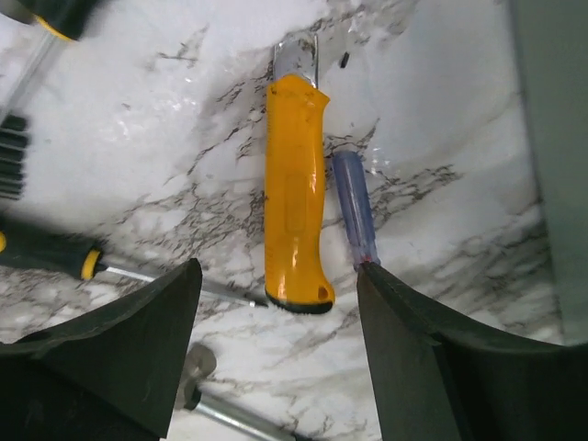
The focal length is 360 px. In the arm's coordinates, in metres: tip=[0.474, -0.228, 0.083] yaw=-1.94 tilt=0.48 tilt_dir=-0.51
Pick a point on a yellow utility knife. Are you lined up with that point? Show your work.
Yellow utility knife: pixel (297, 285)
Where the gripper would land: (278, 234)
Offset right in the image ≈ 0.009 m
Offset up in the image ≈ -0.030 m
Image right, in the arm's axes = (cos(yaw), sin(yaw)) = (cos(-1.94), sin(-1.94)) = (-0.361, -0.933)
Image up, in the arm's axes = (-sin(yaw), cos(yaw)) = (0.933, -0.361)
Move = offset right * image right + offset up * image up = 0.009 * (-0.361, -0.933) + (-0.030) * (0.933, -0.361) = (-0.031, 0.002) m
Goal = tip + move = (0.474, -0.228) + (-0.031, 0.002) = (0.443, -0.226) m
Length of the move = sqrt((-0.031)^2 + 0.002^2) = 0.031 m
Lined up (within 0.02 m)? 0.031 >= 0.02, so no
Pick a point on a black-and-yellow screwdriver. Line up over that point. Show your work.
Black-and-yellow screwdriver: pixel (28, 247)
Where the gripper would land: (278, 234)
Offset right in the image ≈ -0.126 m
Offset up in the image ≈ -0.005 m
Image right, in the arm's axes = (cos(yaw), sin(yaw)) = (cos(-1.94), sin(-1.94)) = (-0.361, -0.933)
Image up, in the arm's axes = (-sin(yaw), cos(yaw)) = (0.933, -0.361)
Move = offset right * image right + offset up * image up = -0.126 * (-0.361, -0.933) + (-0.005) * (0.933, -0.361) = (0.041, 0.119) m
Goal = tip + move = (0.474, -0.228) + (0.041, 0.119) = (0.515, -0.109) m
Length of the move = sqrt(0.041^2 + 0.119^2) = 0.126 m
Already lined up (within 0.02 m)? 0.126 >= 0.02, so no
